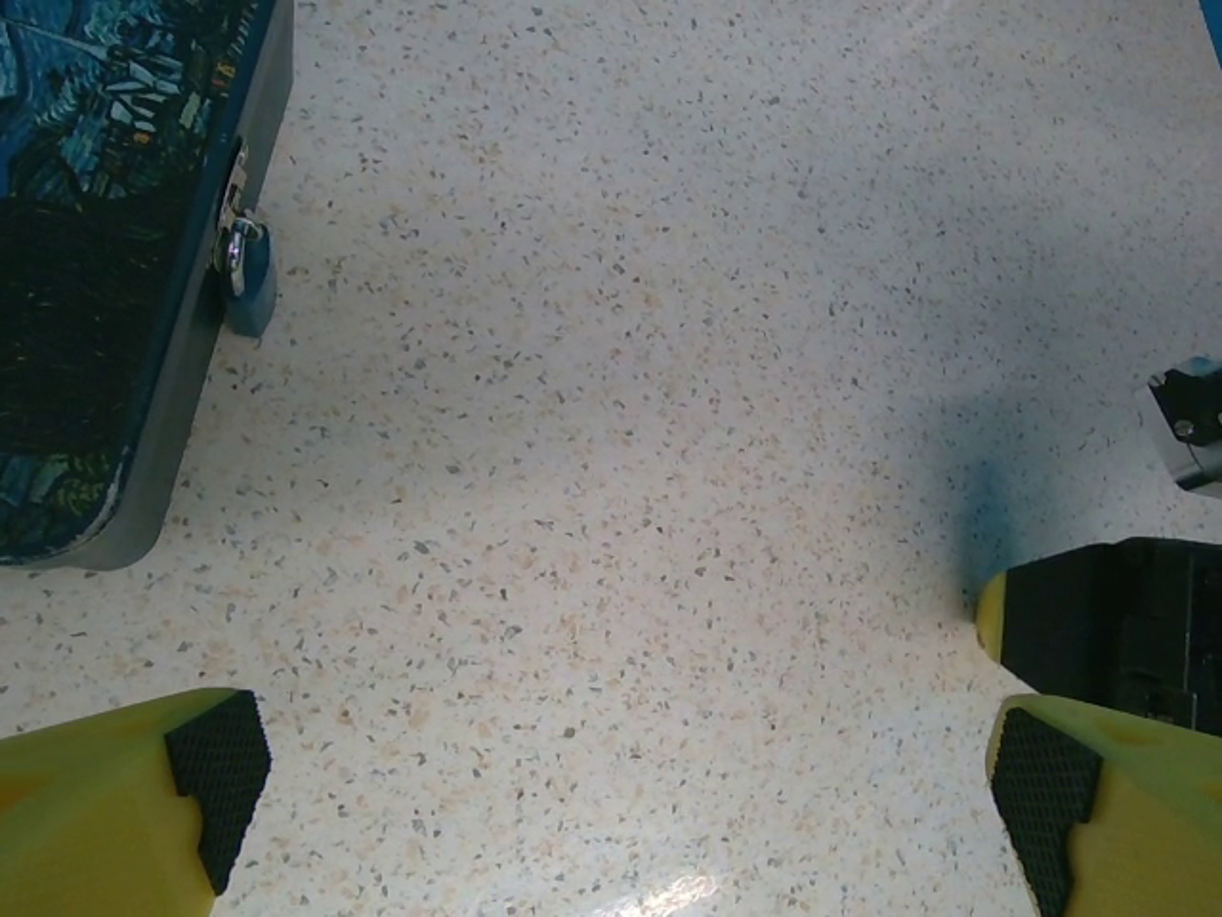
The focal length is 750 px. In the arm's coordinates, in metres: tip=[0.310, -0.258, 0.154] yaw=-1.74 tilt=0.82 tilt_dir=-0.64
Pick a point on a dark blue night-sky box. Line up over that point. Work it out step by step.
Dark blue night-sky box: at (96, 287)
Where the gripper would land: (412, 678)
Gap right in the image: about -0.079 m
Gap up in the image: about 0.074 m
Image right, in the arm's axes = (cos(yaw), sin(yaw)) = (cos(-1.74), sin(-1.74)) = (-0.168, -0.986)
Image up, in the arm's axes = (-sin(yaw), cos(yaw)) = (0.986, -0.168)
Move = gap right * image right + gap up * image up = -0.079 * (-0.168, -0.986) + 0.074 * (0.986, -0.168) = (0.086, 0.065) m
New position = tip + move = (0.310, -0.258) + (0.086, 0.065) = (0.396, -0.193) m
Distance to move = sqrt(0.086^2 + 0.065^2) = 0.108 m
Lined up already (within 0.02 m)? 0.108 >= 0.02, so no
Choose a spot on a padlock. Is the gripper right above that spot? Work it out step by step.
Padlock: at (245, 274)
Where the gripper would land: (412, 678)
Gap right in the image: about -0.056 m
Gap up in the image: about 0.103 m
Image right, in the arm's axes = (cos(yaw), sin(yaw)) = (cos(-1.74), sin(-1.74)) = (-0.168, -0.986)
Image up, in the arm's axes = (-sin(yaw), cos(yaw)) = (0.986, -0.168)
Move = gap right * image right + gap up * image up = -0.056 * (-0.168, -0.986) + 0.103 * (0.986, -0.168) = (0.111, 0.038) m
New position = tip + move = (0.310, -0.258) + (0.111, 0.038) = (0.421, -0.220) m
Distance to move = sqrt(0.111^2 + 0.038^2) = 0.117 m
Lined up (within 0.02 m)? 0.117 >= 0.02, so no
